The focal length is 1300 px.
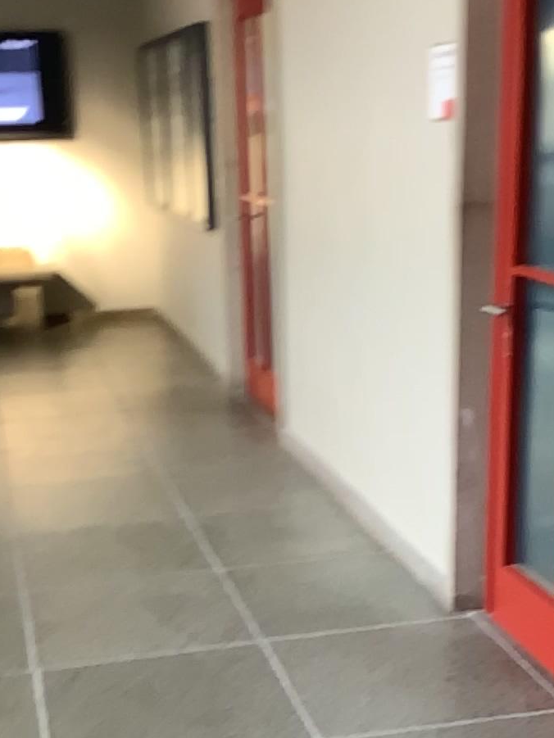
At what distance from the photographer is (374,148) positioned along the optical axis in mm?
4572

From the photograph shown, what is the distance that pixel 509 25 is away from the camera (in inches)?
140

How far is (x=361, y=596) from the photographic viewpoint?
4249 mm

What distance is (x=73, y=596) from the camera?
435 centimetres

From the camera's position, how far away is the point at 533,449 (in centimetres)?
400

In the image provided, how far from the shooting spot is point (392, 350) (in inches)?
176

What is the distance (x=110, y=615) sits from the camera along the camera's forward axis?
4.17 meters

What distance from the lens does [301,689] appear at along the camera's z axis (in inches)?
141
